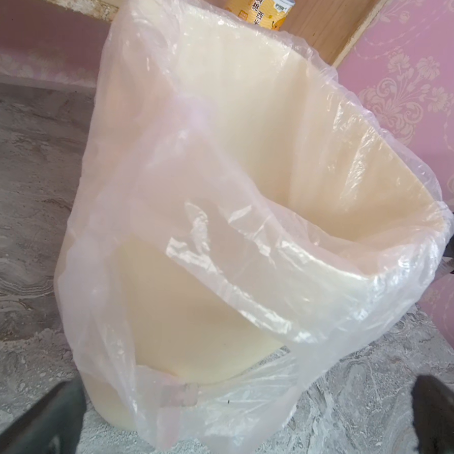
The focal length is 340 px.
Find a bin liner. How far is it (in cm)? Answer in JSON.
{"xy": [260, 227], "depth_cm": 12.1}
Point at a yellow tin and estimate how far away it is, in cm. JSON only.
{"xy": [260, 0], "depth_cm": 39.4}
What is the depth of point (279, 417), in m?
0.177
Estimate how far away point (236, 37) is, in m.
0.271
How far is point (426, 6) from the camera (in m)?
0.726
